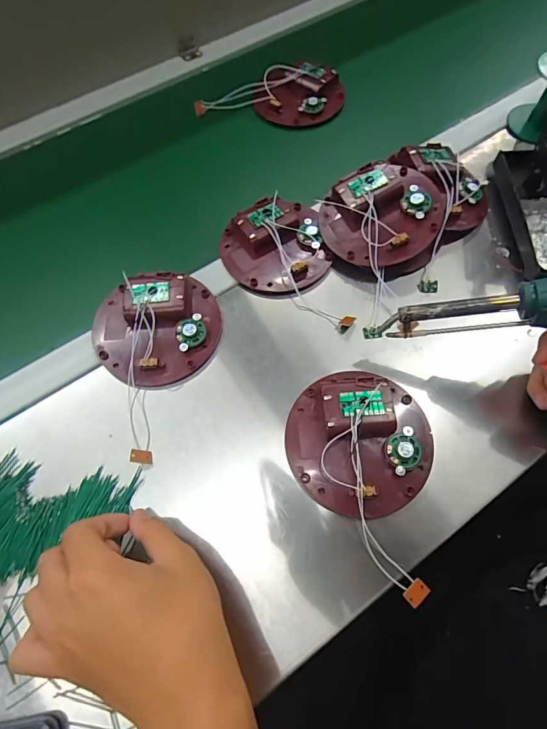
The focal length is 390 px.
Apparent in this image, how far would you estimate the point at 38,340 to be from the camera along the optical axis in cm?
60.2

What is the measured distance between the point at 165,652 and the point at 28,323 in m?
0.537

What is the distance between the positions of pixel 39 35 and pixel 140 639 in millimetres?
843

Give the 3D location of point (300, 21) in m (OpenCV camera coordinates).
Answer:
(0.043, -0.539, 0.616)

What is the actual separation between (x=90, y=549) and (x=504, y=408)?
356mm

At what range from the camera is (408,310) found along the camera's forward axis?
1.004ft

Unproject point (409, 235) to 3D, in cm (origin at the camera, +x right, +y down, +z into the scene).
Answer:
(13.4, -12.7, 38.2)

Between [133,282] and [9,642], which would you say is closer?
[9,642]

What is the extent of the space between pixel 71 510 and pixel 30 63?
2.423ft

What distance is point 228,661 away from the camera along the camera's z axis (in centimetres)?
21.9

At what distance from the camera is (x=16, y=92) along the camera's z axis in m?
0.668

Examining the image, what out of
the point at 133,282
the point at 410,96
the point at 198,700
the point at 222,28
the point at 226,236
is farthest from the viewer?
the point at 410,96

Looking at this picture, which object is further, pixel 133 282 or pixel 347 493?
pixel 133 282

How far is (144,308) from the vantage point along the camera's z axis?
1.204 ft

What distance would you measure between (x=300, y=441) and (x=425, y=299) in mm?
200

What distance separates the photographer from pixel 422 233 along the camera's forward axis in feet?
1.258

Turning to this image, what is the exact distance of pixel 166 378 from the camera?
358mm

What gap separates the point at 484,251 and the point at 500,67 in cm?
68.4

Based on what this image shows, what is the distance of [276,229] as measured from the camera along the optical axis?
40.4cm

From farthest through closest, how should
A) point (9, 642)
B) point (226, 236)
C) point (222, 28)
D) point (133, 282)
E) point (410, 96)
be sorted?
1. point (410, 96)
2. point (222, 28)
3. point (226, 236)
4. point (133, 282)
5. point (9, 642)

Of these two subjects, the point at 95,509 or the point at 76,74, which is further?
the point at 76,74

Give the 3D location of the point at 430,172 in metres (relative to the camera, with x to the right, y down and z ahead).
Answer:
(0.168, -0.206, 0.417)

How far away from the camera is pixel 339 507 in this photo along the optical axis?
311 mm
